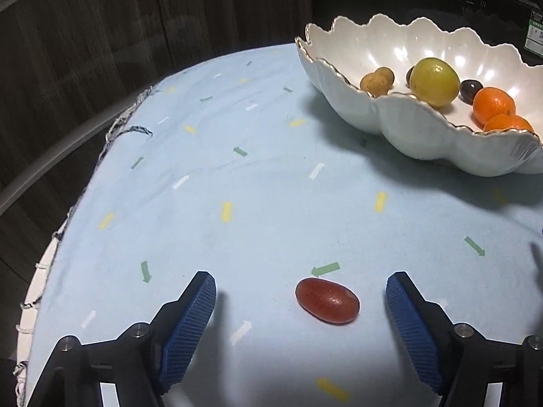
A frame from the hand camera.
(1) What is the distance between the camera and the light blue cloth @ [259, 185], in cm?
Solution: 18.1 cm from the camera.
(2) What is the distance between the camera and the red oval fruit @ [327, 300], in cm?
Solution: 11.3 cm from the camera.
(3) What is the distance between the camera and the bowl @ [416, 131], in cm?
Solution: 13.5 cm from the camera.
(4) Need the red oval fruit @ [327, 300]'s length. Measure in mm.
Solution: Best guess, 31 mm.
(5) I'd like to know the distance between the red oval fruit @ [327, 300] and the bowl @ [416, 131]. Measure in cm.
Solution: Looks like 9.8 cm.
